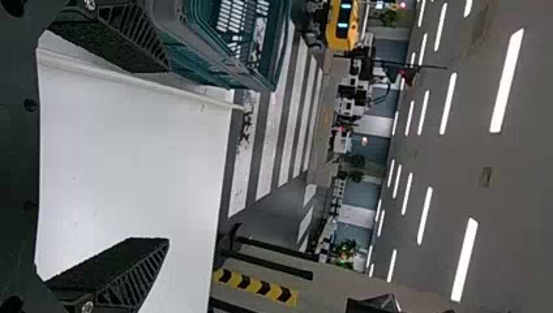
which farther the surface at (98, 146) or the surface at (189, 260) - the surface at (189, 260)
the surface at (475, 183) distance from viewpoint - 3.9 meters
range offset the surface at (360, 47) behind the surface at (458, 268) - 4.8 meters
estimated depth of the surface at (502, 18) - 4.0 meters
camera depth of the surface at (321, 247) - 10.0 meters
